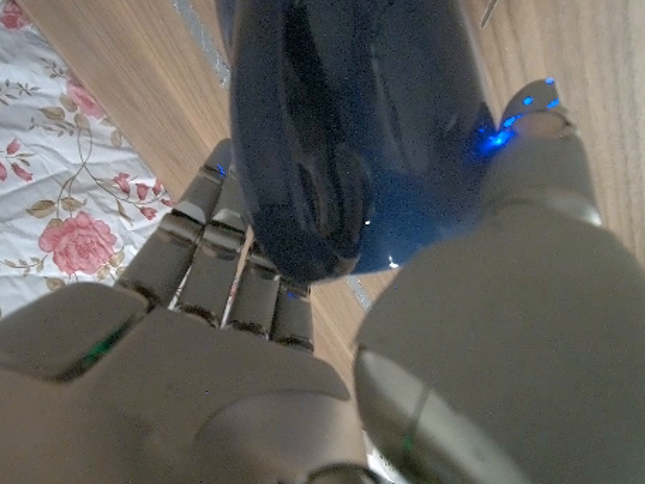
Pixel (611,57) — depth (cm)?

17.2 cm

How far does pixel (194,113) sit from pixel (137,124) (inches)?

5.0 in

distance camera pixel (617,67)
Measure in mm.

173 mm

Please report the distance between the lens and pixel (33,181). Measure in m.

0.361 m

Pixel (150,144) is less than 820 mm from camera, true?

yep

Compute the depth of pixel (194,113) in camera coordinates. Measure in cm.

33.1 cm

